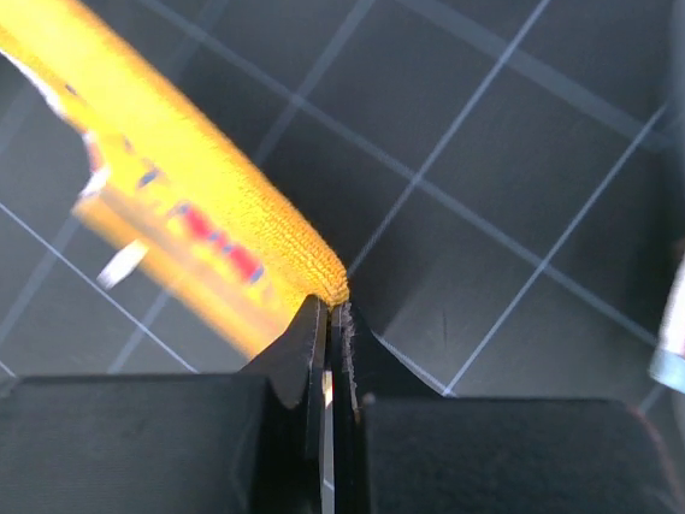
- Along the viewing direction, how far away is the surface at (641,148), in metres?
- 0.314m.
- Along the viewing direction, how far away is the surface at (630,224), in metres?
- 0.314m.
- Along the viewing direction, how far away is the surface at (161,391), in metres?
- 0.034m.
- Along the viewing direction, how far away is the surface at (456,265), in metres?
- 0.334m.
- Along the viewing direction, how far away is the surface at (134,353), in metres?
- 0.379m.
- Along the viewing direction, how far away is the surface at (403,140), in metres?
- 0.343m.
